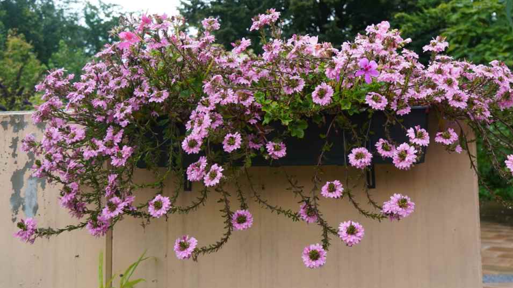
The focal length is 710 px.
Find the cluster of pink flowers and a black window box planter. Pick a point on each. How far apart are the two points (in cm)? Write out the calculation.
Cluster of pink flowers: at (251, 117), depth ~ 186.2 cm
Black window box planter: at (315, 142), depth ~ 190.5 cm
Difference across the image ~ 18.2 cm
Depth difference = 190.5 - 186.2 = 4.3 cm
Straight-line distance = sqrt(difference across the image**2 + depth difference**2) = sqrt(18.2**2 + 4.3**2) = 18.7 cm
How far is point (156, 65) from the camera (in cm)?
199.1
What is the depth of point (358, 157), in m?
1.801
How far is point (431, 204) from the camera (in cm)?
199.1
